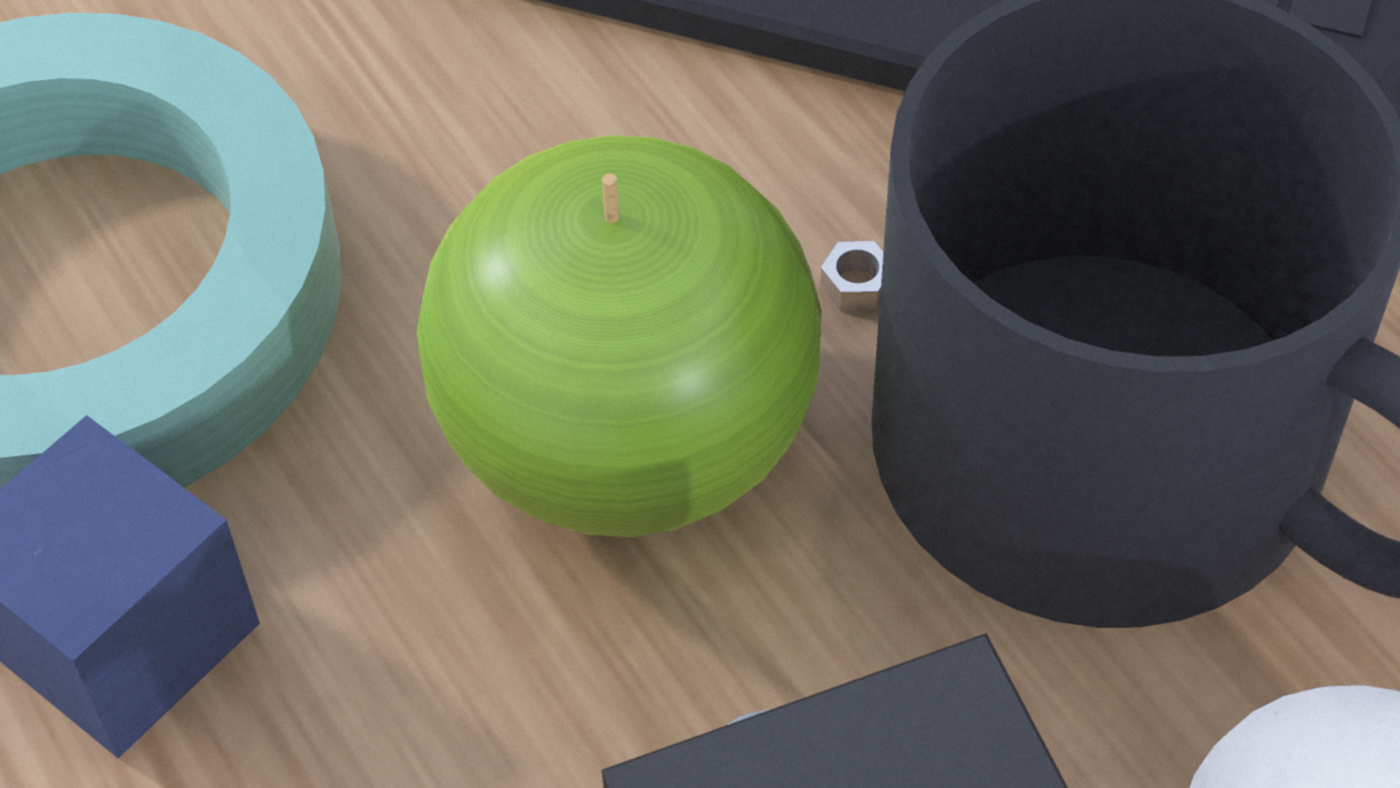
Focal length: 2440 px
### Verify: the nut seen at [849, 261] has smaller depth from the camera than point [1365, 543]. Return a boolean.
false

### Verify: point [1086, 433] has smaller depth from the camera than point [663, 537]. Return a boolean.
true

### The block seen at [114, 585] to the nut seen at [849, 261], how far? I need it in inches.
6.5

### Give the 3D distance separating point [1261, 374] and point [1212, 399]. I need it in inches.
0.3

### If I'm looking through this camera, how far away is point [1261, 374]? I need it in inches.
15.4

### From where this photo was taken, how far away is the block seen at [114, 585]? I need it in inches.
16.5

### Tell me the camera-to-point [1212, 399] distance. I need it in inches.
15.5

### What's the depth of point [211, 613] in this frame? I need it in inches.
17.3

